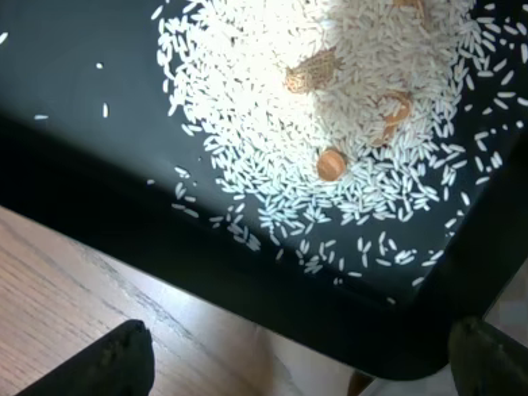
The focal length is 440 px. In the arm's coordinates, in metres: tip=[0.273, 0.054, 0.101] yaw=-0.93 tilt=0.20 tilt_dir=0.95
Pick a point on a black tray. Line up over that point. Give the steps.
Black tray: pixel (58, 181)
Spot straight below the gripper: (310, 198)
Gap right in the picture ≈ -0.113 m
Gap up in the picture ≈ 0.008 m
Picture right, in the arm's axes = (cos(yaw), sin(yaw)) = (cos(-0.93), sin(-0.93)) = (0.598, -0.802)
Picture up, in the arm's axes = (-sin(yaw), cos(yaw)) = (0.802, 0.598)
Move = gap right · picture right + gap up · picture up = -0.113 · (0.598, -0.802) + 0.008 · (0.802, 0.598) = (-0.061, 0.095) m
Goal = tip + move = (0.273, 0.054) + (-0.061, 0.095) = (0.212, 0.149) m
Distance to move = √((-0.061)² + 0.095²) = 0.113 m
Lined up before moving (within 0.02 m)? 0.113 ≥ 0.02, so no
